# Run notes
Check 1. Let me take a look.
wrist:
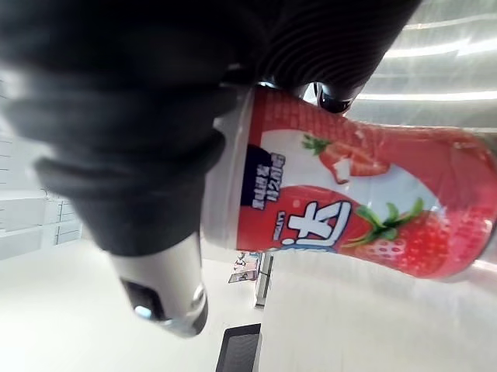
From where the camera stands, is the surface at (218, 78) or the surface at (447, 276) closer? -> The surface at (218, 78)
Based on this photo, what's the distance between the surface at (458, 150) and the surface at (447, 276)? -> About 1.9 inches
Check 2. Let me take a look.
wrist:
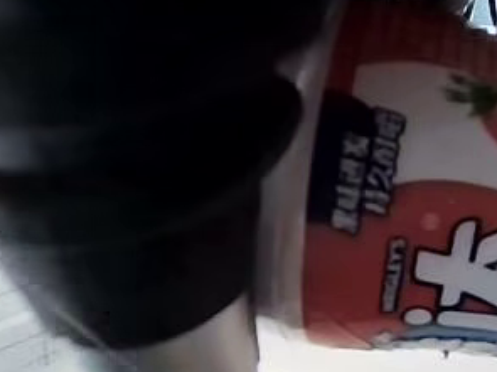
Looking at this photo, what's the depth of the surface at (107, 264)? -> About 2.5 inches
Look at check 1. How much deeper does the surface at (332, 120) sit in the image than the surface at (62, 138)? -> About 1.6 inches
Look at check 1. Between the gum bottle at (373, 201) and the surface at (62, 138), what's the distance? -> About 3.5 inches
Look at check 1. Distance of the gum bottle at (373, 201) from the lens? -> About 3.2 inches
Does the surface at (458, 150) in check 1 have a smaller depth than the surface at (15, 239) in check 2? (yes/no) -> No
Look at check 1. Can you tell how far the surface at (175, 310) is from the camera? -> About 2.9 inches
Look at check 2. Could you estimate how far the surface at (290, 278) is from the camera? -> About 3.1 inches
